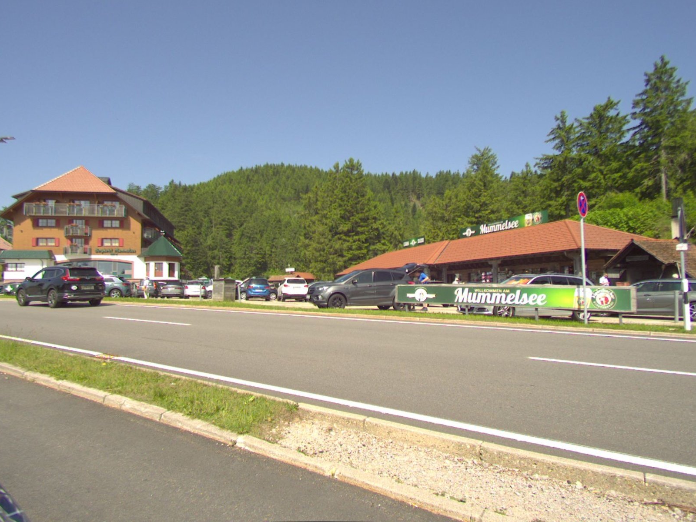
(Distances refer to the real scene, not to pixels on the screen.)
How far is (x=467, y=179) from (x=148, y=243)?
54.2 meters

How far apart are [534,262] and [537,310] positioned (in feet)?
68.0

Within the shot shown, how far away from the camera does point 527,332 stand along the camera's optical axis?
9.65m

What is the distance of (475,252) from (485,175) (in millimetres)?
33869

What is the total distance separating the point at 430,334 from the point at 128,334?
6503mm

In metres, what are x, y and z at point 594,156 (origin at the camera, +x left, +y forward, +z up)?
(-32.79, 59.72, 13.54)

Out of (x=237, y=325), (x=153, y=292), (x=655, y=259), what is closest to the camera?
(x=237, y=325)

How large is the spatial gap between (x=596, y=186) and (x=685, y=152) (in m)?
12.0

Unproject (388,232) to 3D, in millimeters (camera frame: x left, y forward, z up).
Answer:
(-6624, 71515, 4548)

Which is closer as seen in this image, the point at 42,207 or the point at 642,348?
the point at 642,348

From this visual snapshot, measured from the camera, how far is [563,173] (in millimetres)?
66829

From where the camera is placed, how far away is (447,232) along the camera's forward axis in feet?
245

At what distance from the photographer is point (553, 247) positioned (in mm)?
28824

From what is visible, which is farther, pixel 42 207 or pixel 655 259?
pixel 42 207

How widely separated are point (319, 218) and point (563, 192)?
36.9m

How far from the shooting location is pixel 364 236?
220 feet

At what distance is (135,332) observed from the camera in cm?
959

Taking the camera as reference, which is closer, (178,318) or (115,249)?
(178,318)

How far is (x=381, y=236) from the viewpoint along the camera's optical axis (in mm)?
71746

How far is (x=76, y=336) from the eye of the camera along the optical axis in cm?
895

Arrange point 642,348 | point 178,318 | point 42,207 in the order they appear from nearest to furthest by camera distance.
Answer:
point 642,348
point 178,318
point 42,207

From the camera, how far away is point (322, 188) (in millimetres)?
76050

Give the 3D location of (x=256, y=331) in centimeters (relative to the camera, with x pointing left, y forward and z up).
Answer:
(212, 991, -157)
